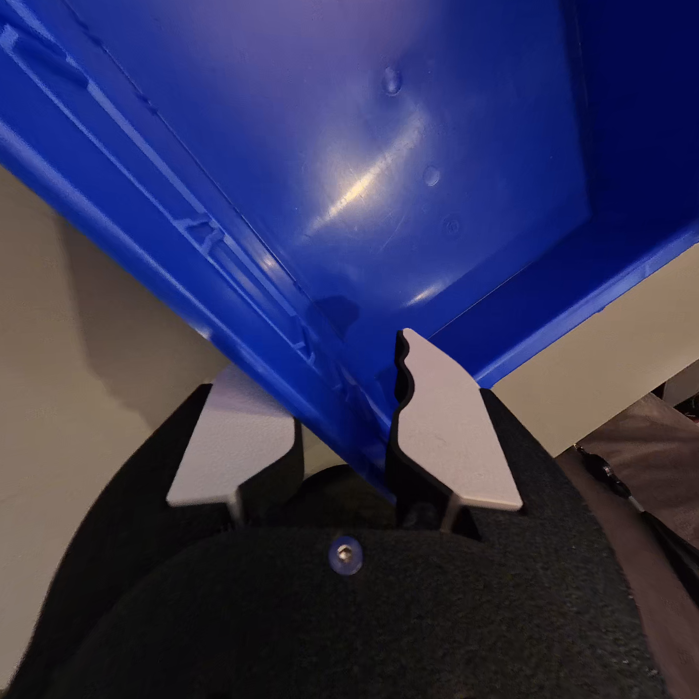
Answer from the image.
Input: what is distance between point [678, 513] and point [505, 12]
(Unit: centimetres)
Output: 42.9 centimetres
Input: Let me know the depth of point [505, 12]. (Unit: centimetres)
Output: 13.3 centimetres
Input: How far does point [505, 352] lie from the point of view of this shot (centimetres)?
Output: 16.8 centimetres
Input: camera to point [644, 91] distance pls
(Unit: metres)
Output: 0.140 metres
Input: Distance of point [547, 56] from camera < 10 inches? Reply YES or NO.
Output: YES
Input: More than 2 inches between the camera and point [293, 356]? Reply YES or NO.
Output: YES
